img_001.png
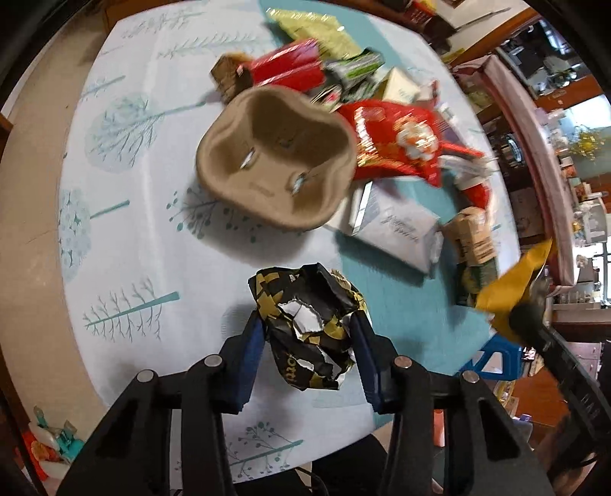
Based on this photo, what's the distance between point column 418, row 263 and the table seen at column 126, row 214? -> Straight line: 24.3 cm.
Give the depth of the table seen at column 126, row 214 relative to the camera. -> Roughly 13.7 cm from the viewpoint.
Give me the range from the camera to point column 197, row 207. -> I'd estimate 15.6 cm.
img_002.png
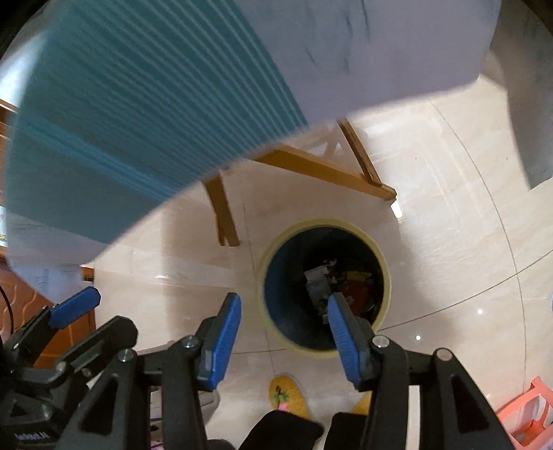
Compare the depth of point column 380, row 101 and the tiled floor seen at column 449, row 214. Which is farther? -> The tiled floor seen at column 449, row 214 is farther.
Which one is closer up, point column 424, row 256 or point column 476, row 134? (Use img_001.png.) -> Point column 424, row 256, I think.
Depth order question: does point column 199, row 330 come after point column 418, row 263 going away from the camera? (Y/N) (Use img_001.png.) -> N
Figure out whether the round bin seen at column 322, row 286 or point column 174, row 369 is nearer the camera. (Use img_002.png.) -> Point column 174, row 369 is closer to the camera.
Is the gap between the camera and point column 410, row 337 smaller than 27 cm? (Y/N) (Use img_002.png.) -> N
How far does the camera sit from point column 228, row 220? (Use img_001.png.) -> Looks like 16.2 cm.
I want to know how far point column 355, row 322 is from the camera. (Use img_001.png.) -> Roughly 10.3 cm.
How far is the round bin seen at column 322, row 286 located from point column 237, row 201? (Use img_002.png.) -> About 42.6 cm, straight-line.
